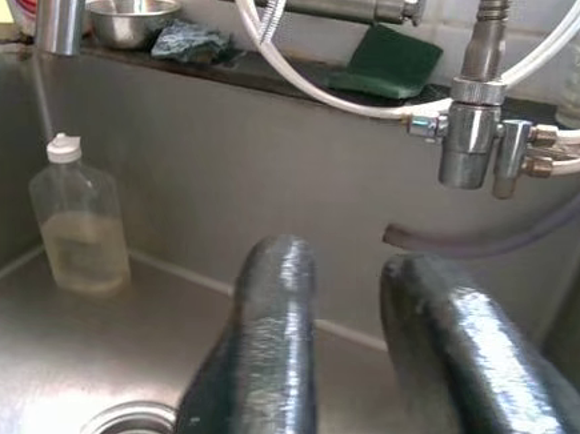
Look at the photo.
The camera sees the surface at (390, 73) at a depth of 0.41 m.
The distance from the camera to the surface at (178, 270) exceeds that to the surface at (374, 21) by 0.18 m.
The photo places the surface at (510, 230) at a depth of 0.39 m.
Seen from the camera, the surface at (442, 136) lies at a depth of 0.27 m.
In camera coordinates, the surface at (186, 76) has a depth of 0.45 m.
The real-world distance between the surface at (35, 284) and the surface at (442, 136) is approximately 0.45 m.
